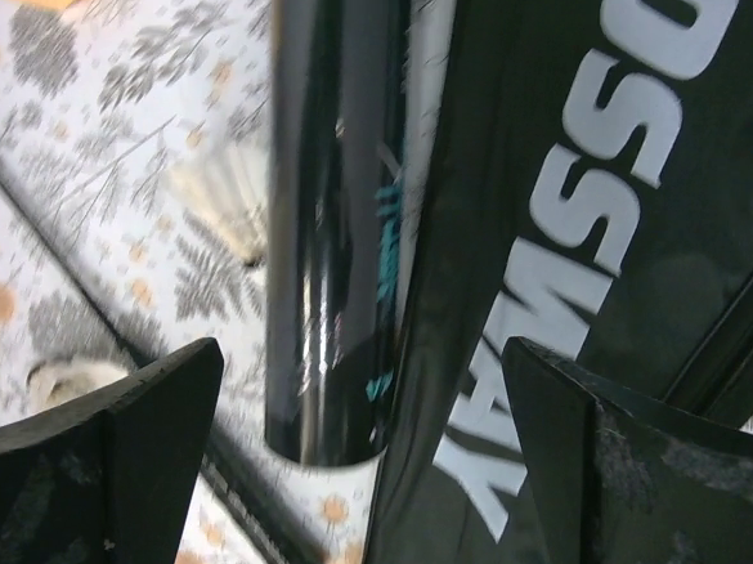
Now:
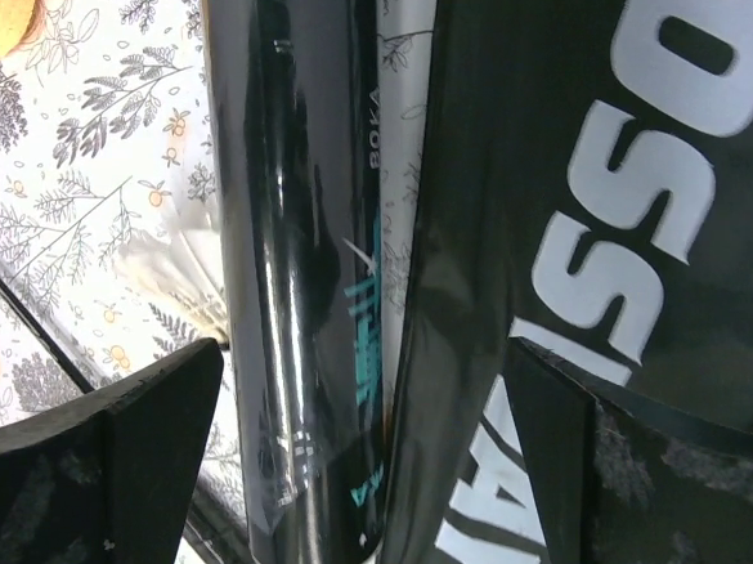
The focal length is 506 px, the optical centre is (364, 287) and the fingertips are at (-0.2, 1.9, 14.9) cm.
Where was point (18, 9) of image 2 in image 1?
out of view
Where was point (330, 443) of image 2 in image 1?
[351, 334]
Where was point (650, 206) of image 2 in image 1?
[629, 139]
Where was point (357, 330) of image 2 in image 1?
[382, 231]
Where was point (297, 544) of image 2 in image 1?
[313, 431]
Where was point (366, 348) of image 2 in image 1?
[388, 249]
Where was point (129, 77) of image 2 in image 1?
[181, 29]
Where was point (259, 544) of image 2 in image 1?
[278, 433]
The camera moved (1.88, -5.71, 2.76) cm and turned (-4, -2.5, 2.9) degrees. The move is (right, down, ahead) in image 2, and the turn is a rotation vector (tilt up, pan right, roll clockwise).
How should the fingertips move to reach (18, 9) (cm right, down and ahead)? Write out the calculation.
Same point in image 1: out of view, so can't triangulate
Estimated depth ≈ 25.5 cm
Right of the camera ≈ -17.7 cm
Down from the camera ≈ -14.2 cm
From the fingertips = (right, down, depth) - fingertips = (-17.7, -14.2, 25.5) - (-0.2, 1.9, 14.9) = (-17.5, -16.1, 10.6) cm
Would the fingertips close on that exact spot? no
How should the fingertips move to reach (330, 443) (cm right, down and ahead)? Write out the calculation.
Same point in image 1: (351, 334)
Lens distortion: small
Corrected for the turn = (351, 334) rotated by (4, 2.5, -2.9) degrees = (375, 299)
Disparity in y = 299 - 443 = -144 px
Pixels from centre = 299 - 287 = 12 px
Depth = (focal length × move down - pixels from centre × move ahead) / disparity = (506 × (-5.71) - 12 × 2.76) / (-144) = (-2889.26 - 33.12) / (-144) = -2922.38 / (-144) = 20.3 cm
Right of the camera = (x - centre x) × depth / focal length = (330 - 364) × 20.3 / 506 = -1.4 cm
Down from the camera = (y - centre y) × depth / focal length = (443 - 287) × 20.3 / 506 = 6.3 cm
From the fingertips = (right, down, depth) - fingertips = (-1.4, 6.3, 20.3) - (-0.2, 1.9, 14.9) = (-1.2, 4.4, 5.4) cm
Would the fingertips close on that exact spot? no
